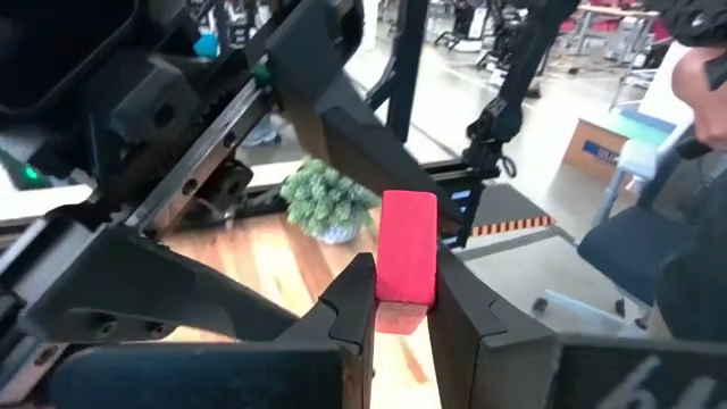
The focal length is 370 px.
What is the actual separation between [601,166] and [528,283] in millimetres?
1751

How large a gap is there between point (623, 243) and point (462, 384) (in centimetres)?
144.3

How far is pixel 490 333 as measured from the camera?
63 mm

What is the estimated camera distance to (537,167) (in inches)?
124.90

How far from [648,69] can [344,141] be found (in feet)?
19.595

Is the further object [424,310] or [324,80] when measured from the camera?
[324,80]

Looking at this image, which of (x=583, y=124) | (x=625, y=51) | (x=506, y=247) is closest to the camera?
(x=506, y=247)

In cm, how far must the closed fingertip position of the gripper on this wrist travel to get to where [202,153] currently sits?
7.6

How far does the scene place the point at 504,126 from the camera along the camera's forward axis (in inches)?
31.19

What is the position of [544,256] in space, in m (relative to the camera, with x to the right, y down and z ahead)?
(1.036, 0.280, 2.124)

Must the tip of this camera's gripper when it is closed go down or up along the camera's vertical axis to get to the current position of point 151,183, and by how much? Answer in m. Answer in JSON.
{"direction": "up", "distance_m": 0.027}

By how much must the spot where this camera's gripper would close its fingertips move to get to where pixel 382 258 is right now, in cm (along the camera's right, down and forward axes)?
(-0.6, -0.7, -2.0)

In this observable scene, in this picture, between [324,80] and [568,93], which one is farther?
[568,93]

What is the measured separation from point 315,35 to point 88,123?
6.9 centimetres

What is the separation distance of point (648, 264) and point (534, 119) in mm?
3394

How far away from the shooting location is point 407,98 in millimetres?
646

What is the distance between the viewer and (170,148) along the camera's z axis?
117mm

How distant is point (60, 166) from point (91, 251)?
3.6 cm

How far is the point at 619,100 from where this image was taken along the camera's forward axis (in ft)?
13.582

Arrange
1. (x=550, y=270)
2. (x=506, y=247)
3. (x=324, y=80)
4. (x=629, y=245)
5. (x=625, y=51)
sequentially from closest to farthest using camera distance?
(x=324, y=80), (x=629, y=245), (x=550, y=270), (x=506, y=247), (x=625, y=51)

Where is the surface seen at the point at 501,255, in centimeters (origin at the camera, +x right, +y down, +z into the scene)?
(77.5, 27.0, 210.0)

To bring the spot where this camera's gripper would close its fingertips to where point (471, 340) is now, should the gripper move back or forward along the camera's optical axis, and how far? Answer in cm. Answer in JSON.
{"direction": "back", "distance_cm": 4.4}

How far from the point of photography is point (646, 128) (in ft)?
10.091

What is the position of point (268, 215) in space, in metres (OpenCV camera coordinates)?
(-0.174, 0.013, 0.658)

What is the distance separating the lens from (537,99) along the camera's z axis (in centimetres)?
483.9

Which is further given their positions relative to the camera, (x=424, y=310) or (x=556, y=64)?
(x=556, y=64)

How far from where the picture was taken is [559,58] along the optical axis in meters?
5.340
